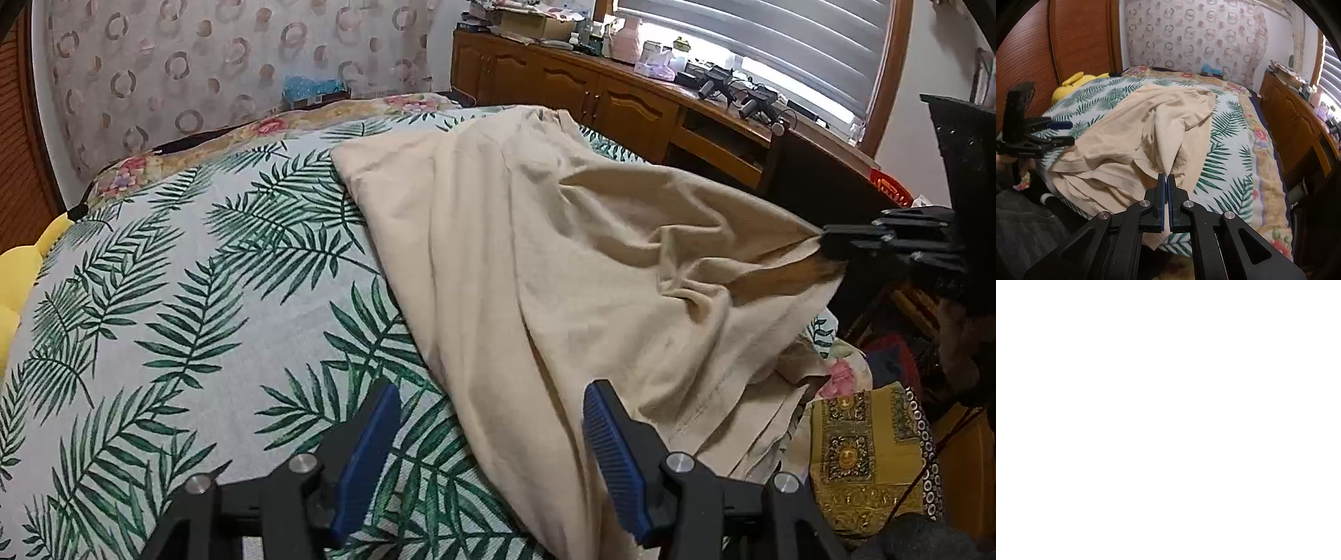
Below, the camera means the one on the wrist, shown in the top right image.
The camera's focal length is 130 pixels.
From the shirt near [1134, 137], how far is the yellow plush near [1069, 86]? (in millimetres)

842 millimetres

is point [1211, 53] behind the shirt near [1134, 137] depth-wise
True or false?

true

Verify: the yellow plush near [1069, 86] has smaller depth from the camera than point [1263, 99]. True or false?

true

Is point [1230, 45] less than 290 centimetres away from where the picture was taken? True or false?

true

